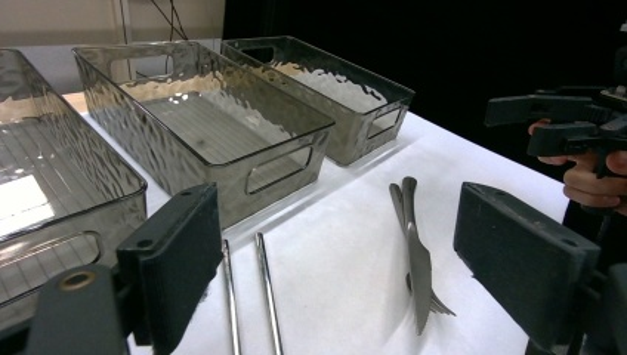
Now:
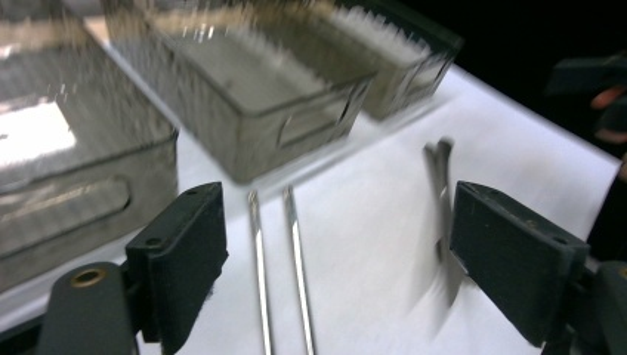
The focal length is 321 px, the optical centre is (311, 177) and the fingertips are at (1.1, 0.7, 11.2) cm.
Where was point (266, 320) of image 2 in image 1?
out of view
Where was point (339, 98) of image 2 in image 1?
[302, 146]
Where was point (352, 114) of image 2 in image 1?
[317, 161]
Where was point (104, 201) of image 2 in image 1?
[73, 258]
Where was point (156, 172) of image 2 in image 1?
[126, 225]
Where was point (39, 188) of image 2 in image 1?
[7, 247]
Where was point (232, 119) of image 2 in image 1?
[200, 170]
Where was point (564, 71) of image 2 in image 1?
[496, 104]
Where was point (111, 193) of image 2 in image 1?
[80, 249]
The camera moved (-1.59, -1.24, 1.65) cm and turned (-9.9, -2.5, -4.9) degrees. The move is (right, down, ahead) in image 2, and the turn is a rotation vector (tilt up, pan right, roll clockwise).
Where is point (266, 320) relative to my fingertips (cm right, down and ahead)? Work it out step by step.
In image 1: out of view, so can't triangulate
Depth ≈ 20.2 cm
Right of the camera = (x - centre x) · depth / focal length = (266 - 311) · 20.2 / 321 = -2.8 cm
Down from the camera = (y - centre y) · depth / focal length = (320 - 177) · 20.2 / 321 = 9.0 cm
From the fingertips = (right, down, depth) - fingertips = (-2.8, 9.0, 20.2) - (1.1, 0.7, 11.2) = (-3.9, 8.3, 9.0) cm
Between the fingers? no
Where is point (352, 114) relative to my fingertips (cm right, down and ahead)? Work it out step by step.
In image 1: (317, 161)
Lens distortion: small
Corrected for the turn = (317, 161) rotated by (9.9, 2.5, 4.9) degrees = (335, 106)
Disparity in x = 335 - 352 = -17 px
Pixels from centre = 335 - 311 = 24 px
Depth = (focal length · move right - pixels from centre · move ahead) / disparity = (321 · (-1.59) - 24 · 1.65) / (-17) = (-510.39 - 39.6) / (-17) = -549.99 / (-17) = 32.4 cm
Right of the camera = (x - centre x) · depth / focal length = (352 - 311) · 32.4 / 321 = 4.1 cm
Down from the camera = (y - centre y) · depth / focal length = (114 - 177) · 32.4 / 321 = -6.4 cm
From the fingertips = (right, down, depth) - fingertips = (4.1, -6.4, 32.4) - (1.1, 0.7, 11.2) = (3.0, -7.1, 21.2) cm
Between the fingers? no
